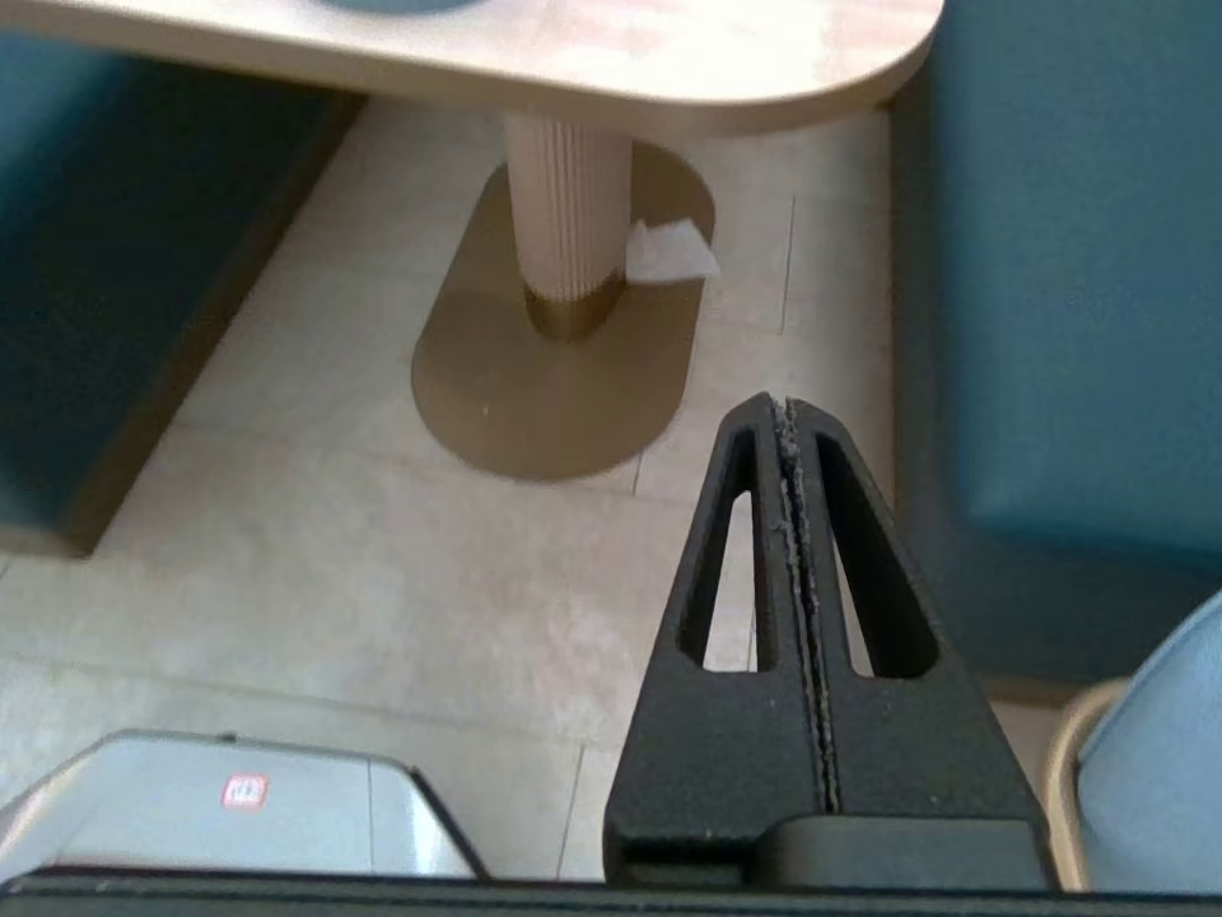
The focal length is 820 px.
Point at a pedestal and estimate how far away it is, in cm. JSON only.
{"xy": [567, 218], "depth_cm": 104.4}
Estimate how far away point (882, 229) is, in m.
1.388
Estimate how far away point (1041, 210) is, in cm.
77.1
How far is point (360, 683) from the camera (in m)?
0.927
